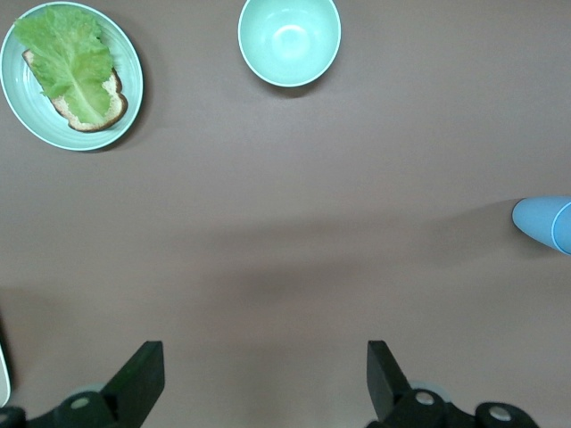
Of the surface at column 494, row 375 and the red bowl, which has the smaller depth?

The camera can't see the red bowl from here.

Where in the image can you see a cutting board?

The camera can't see the cutting board from here.

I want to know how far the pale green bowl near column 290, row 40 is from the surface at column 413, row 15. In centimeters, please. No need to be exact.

About 18 cm.

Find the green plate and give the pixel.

column 135, row 67

